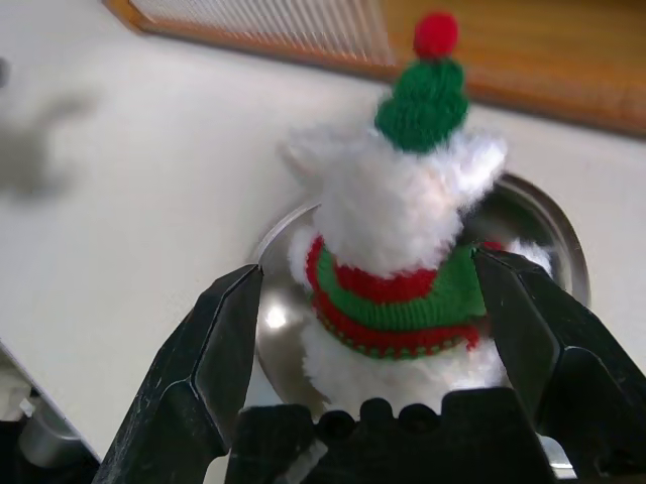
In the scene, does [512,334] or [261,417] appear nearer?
[261,417]

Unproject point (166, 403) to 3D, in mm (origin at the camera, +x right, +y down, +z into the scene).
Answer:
(-24, 25, 61)

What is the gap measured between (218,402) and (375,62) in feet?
0.675

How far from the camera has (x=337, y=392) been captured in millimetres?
151

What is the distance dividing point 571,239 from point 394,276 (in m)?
0.065

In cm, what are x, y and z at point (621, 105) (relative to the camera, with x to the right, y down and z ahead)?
(12.6, -5.7, 16.4)

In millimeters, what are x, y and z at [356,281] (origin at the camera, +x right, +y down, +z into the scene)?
(13, 14, 136)

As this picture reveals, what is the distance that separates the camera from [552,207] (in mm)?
137

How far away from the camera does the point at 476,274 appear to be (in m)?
0.125

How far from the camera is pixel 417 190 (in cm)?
11.0

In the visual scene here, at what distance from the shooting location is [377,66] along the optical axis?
0.222 metres

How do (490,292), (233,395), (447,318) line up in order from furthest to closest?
(447,318), (490,292), (233,395)

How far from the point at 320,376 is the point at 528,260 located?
96 mm

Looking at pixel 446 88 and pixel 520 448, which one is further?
pixel 446 88

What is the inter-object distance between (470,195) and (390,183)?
22 millimetres

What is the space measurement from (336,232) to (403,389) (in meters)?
0.062

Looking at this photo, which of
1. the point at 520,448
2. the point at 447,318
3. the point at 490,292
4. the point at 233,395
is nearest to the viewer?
the point at 520,448

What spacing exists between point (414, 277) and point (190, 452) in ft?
0.275

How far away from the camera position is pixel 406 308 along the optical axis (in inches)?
5.21

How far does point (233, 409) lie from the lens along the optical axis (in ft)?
0.249

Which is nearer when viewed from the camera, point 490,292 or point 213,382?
point 213,382

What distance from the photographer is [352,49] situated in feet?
0.738

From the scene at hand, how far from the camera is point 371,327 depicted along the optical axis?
140 millimetres
